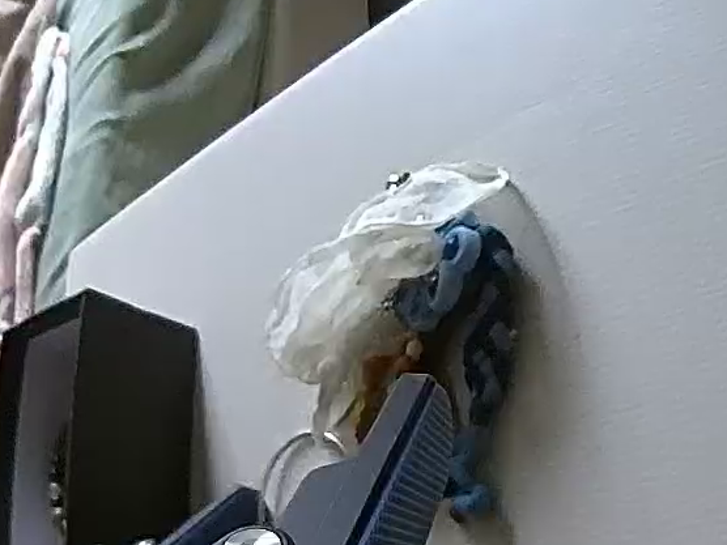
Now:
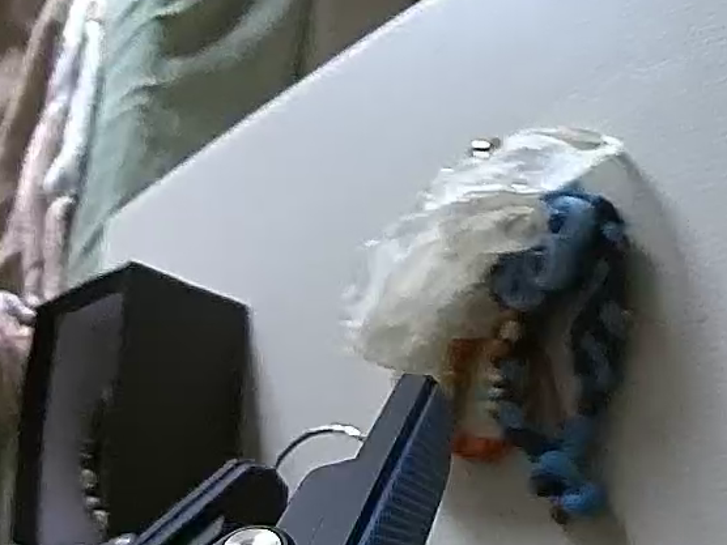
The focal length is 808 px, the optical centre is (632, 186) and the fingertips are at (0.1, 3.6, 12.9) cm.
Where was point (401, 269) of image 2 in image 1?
[317, 294]
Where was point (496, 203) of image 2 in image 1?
[395, 233]
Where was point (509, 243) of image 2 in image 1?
[409, 269]
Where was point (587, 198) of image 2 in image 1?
[477, 227]
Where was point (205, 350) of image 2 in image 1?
[160, 371]
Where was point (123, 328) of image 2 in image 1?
[80, 352]
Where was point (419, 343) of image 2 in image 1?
[332, 361]
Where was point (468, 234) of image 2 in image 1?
[375, 262]
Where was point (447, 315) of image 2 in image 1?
[357, 335]
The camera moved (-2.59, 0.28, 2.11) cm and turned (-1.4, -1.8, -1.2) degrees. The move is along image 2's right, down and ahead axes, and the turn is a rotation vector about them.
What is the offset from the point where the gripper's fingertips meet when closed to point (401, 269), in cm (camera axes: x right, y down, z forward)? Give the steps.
In image 1: (317, 294)
Lens distortion: too large to triangulate
Estimated depth: about 21.6 cm
Right of the camera: about -6.4 cm
Down from the camera: about 2.3 cm
Offset = (right, down, depth) - fingertips = (-6.4, 2.3, 21.6) - (0.1, 3.6, 12.9) = (-6.5, -1.3, 8.7) cm
Is that point where the fingertips would close? no
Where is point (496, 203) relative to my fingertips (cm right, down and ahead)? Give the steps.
In image 1: (395, 233)
Lens distortion: too large to triangulate
Estimated depth: about 21.2 cm
Right of the camera = (x - centre x) * depth / focal length = (496 - 632) * 21.2 / 808 = -3.6 cm
Down from the camera = (y - centre y) * depth / focal length = (203 - 186) * 21.2 / 808 = 0.4 cm
Offset = (right, down, depth) - fingertips = (-3.6, 0.4, 21.2) - (0.1, 3.6, 12.9) = (-3.7, -3.2, 8.3) cm
Is that point where the fingertips would close? no
